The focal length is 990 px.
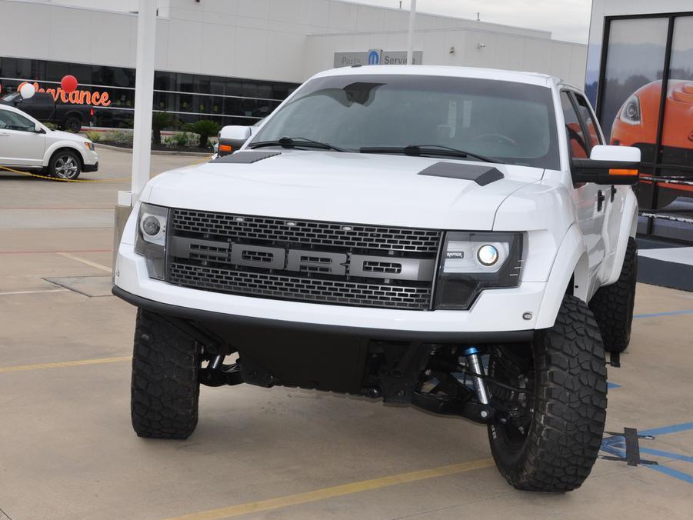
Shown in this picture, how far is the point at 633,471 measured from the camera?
16.9 ft

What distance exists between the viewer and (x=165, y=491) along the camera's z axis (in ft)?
15.1

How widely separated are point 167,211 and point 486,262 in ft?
4.92

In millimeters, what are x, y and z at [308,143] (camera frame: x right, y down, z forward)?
(-208, -643, 5453)

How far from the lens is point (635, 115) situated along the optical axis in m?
16.0

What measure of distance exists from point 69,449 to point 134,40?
45.5m

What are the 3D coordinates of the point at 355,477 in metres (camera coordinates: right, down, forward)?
(0.05, 1.09, 4.94)

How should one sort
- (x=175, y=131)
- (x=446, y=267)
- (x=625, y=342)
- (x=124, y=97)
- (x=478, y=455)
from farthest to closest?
(x=124, y=97)
(x=175, y=131)
(x=625, y=342)
(x=478, y=455)
(x=446, y=267)

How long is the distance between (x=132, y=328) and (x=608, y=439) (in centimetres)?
403

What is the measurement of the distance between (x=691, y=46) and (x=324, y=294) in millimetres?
12594

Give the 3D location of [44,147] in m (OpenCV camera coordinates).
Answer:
(-6.65, -2.48, 21.85)

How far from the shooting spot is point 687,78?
1520cm

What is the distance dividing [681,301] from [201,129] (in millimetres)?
28523

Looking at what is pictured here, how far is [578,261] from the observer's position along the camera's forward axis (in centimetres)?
476

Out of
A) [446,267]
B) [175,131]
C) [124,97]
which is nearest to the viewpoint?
[446,267]

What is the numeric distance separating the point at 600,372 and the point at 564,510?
0.69 meters

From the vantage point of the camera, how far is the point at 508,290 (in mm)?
4160

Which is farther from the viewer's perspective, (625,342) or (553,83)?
(625,342)

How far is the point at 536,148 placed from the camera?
534 centimetres

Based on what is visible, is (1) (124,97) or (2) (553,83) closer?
(2) (553,83)

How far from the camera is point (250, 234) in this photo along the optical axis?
435 cm

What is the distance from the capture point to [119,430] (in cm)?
546

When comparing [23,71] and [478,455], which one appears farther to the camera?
[23,71]
